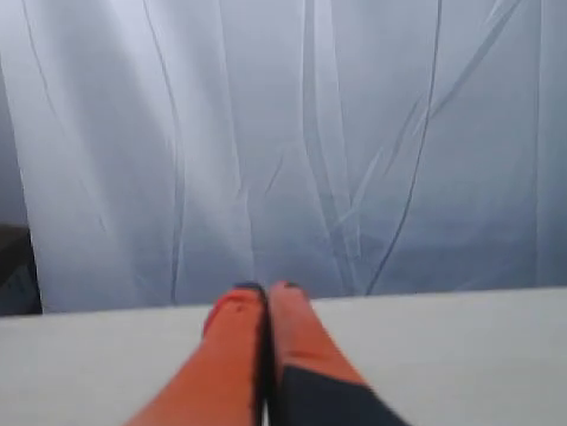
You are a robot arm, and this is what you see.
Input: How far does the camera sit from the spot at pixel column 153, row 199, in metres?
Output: About 0.815m.
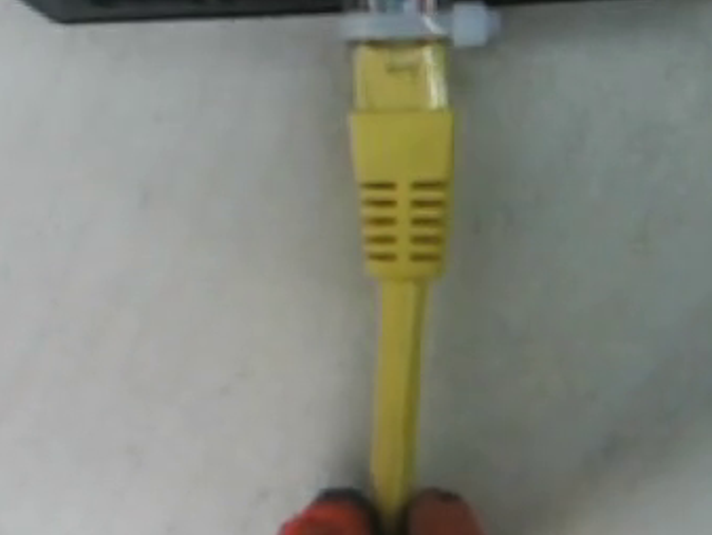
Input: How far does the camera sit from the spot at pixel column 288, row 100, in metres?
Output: About 0.125m.
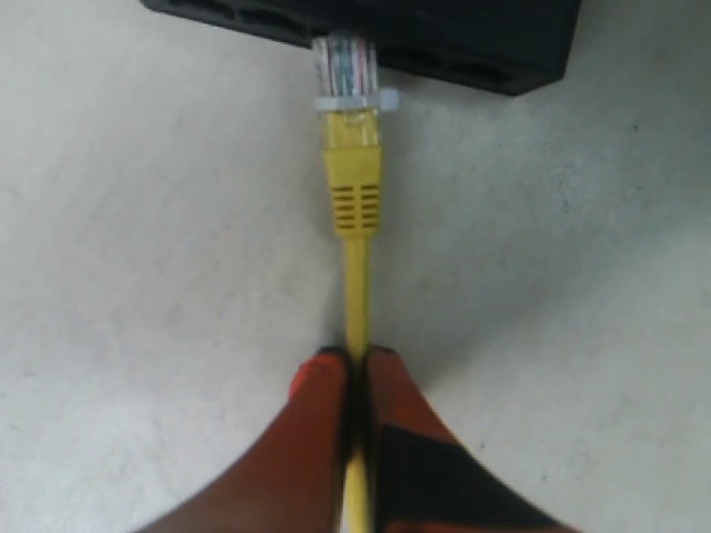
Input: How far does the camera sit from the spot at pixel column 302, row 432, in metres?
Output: About 0.081m.
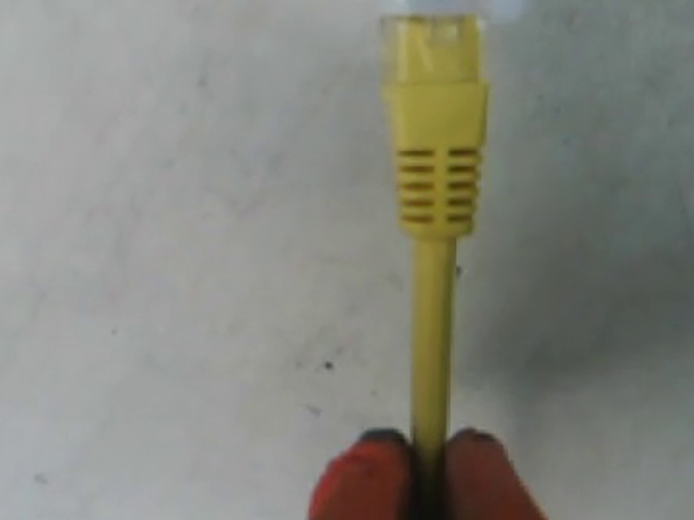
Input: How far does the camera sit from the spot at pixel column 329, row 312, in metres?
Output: About 0.149m.
